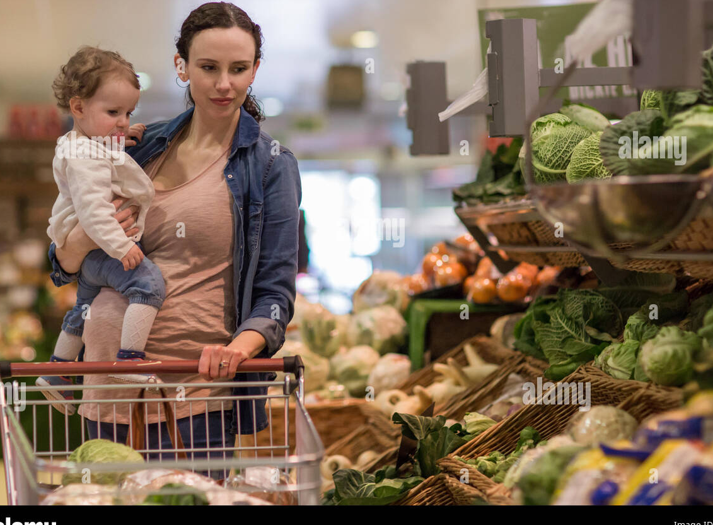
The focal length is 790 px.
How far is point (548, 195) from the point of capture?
1320 mm

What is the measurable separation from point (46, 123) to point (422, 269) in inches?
219

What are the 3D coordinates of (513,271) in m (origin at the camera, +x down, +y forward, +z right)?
(0.04, 3.52, 0.71)

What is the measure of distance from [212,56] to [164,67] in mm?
8451

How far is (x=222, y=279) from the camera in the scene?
6.80 ft

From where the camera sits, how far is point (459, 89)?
12113 millimetres

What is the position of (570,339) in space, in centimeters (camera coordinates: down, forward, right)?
(23, 236, 65)

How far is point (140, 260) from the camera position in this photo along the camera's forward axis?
1.96m

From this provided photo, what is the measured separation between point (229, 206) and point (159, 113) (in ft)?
38.9

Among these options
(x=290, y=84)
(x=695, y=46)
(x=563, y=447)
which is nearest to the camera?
(x=695, y=46)

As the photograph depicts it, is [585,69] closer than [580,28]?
No

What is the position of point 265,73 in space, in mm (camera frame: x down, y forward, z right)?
(-2447, 10195, -1176)

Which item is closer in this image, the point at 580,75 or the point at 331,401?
the point at 580,75

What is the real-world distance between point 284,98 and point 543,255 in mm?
9707

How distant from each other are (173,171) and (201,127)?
14cm

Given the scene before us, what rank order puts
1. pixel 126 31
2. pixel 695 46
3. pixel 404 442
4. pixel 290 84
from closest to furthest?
pixel 695 46 → pixel 404 442 → pixel 126 31 → pixel 290 84

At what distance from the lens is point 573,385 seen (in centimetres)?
201

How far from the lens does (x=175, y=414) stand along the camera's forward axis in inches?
73.9

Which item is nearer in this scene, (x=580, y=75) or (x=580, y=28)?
(x=580, y=28)

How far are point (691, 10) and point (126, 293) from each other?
54.8 inches

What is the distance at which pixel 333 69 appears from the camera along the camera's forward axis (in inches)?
329

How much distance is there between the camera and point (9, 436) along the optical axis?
5.11ft

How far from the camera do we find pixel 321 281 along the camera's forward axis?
11199 millimetres
